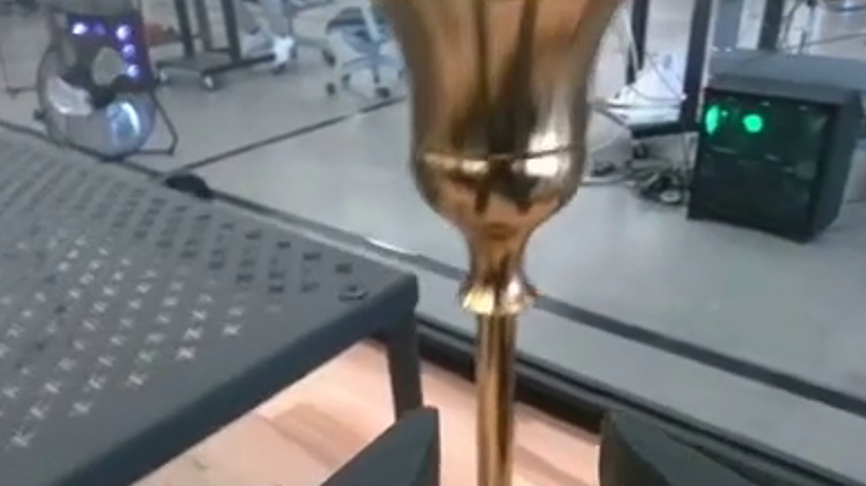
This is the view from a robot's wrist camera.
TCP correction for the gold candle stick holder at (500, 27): Left 1 centimetre, up 6 centimetres.
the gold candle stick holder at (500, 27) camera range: 8 centimetres.
